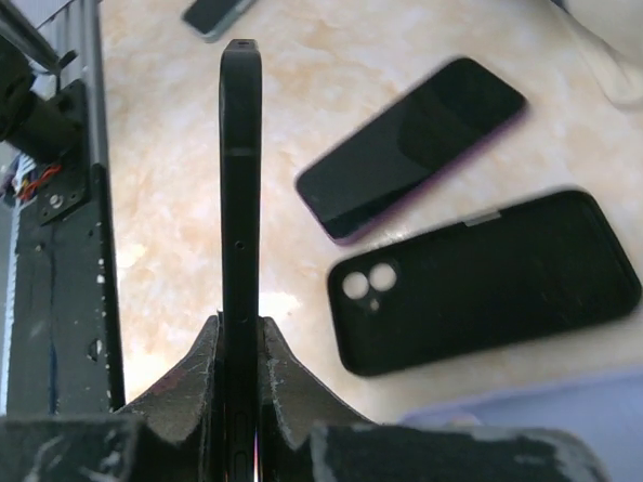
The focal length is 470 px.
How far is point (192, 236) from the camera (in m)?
0.387
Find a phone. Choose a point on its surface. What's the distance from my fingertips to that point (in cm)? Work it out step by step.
Where the fingertips would meet: pixel (245, 328), depth ≈ 14.9 cm
Phone: pixel (462, 105), depth ≈ 30.3 cm
Ahead = object depth - fingertip depth = 30.3 - 14.9 = 15.4 cm
Right of the fingertips ≈ 13.7 cm
Down from the fingertips ≈ -12.3 cm
Total distance = √(ahead² + right² + down²) = √(15.4² + 13.7² + (-12.3)²) = 24.0 cm
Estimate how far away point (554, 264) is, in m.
0.244
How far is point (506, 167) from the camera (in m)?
0.281
